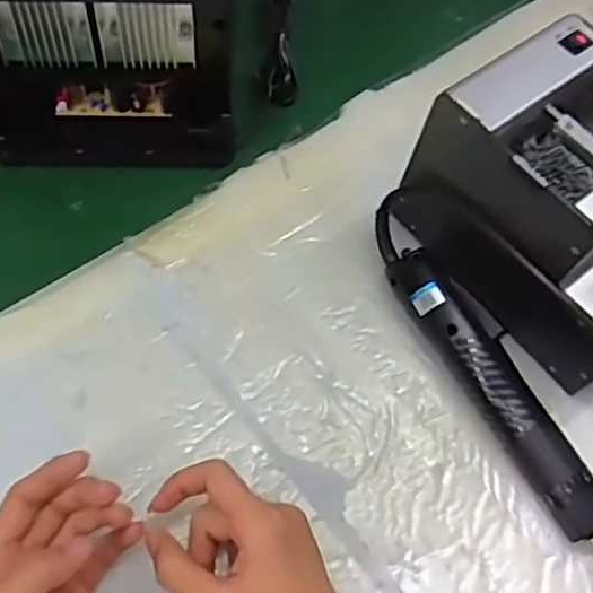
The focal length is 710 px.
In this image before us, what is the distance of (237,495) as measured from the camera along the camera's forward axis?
380 millimetres

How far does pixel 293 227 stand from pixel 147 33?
17.7cm

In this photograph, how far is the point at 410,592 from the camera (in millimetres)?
435

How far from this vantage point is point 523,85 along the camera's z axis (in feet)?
1.39

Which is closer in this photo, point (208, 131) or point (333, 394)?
point (333, 394)

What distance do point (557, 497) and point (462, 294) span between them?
131 mm

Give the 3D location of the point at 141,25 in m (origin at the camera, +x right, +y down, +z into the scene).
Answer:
(-0.109, -0.191, 0.475)

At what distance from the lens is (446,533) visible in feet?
1.48

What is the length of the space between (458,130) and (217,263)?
19.2cm

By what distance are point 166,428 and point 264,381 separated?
70 mm

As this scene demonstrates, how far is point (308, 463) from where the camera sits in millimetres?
460

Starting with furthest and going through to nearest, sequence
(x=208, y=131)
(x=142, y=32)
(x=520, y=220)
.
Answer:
(x=208, y=131) → (x=142, y=32) → (x=520, y=220)

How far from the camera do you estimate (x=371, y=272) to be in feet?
1.71

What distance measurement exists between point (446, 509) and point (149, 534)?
18.1 cm

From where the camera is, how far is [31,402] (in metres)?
0.45

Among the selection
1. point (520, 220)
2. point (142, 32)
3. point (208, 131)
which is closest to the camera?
point (520, 220)

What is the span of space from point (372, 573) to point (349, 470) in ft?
0.19

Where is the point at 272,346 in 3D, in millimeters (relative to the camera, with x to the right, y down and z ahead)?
(-17, 33, 488)

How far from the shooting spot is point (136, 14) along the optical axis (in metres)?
0.47

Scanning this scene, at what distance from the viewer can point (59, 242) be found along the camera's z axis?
550 millimetres

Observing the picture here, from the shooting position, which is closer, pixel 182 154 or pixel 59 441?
pixel 59 441

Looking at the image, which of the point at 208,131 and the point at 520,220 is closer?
the point at 520,220

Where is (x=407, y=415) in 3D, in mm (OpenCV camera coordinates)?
(71, 75, 479)
